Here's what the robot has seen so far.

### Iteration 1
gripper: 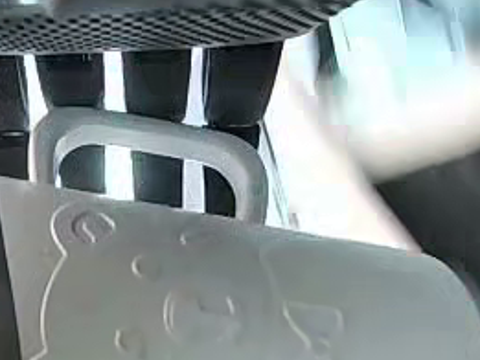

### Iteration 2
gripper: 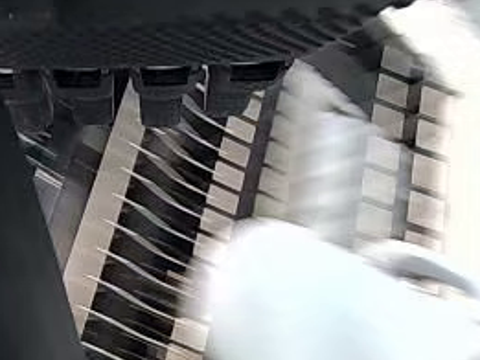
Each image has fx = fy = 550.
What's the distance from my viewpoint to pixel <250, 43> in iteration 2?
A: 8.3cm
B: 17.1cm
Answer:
A
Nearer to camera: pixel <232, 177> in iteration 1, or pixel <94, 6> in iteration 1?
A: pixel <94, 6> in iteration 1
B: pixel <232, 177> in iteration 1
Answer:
A
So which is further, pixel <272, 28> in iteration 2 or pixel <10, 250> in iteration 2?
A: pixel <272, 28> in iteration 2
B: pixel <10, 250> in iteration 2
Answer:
A
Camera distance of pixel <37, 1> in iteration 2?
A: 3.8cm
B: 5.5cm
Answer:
B
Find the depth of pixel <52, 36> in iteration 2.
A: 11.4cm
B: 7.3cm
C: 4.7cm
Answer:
B
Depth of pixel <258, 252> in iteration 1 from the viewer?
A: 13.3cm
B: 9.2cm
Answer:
B
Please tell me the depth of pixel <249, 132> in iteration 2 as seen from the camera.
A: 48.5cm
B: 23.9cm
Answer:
A
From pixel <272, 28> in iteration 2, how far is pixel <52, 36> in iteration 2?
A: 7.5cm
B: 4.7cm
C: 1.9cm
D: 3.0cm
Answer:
D
